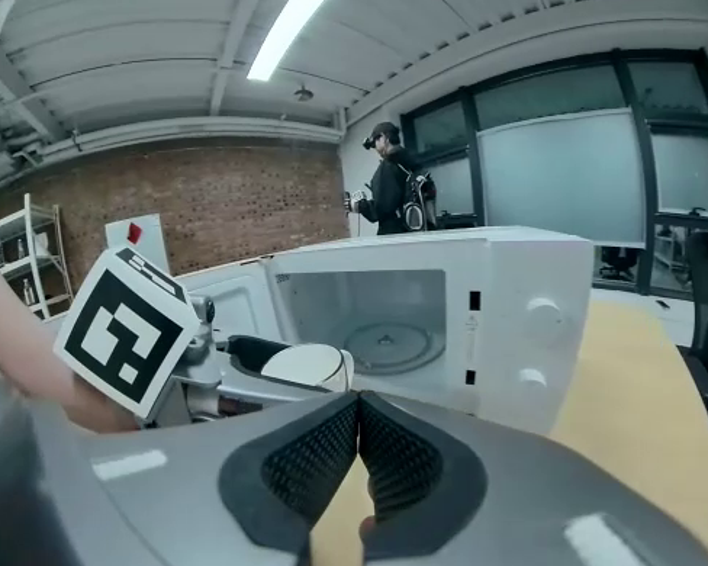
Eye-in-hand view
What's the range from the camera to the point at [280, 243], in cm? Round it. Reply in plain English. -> Along the camera's viewing axis, the point at [280, 243] is 296 centimetres out.
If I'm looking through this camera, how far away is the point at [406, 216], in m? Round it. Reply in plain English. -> From the viewpoint of this photo, the point at [406, 216] is 1.32 metres away.
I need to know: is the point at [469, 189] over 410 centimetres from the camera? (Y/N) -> N
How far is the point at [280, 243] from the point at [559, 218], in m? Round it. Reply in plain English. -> The point at [280, 243] and the point at [559, 218] sit about 3.31 metres from each other.
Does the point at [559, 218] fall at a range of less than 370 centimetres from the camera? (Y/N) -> Y
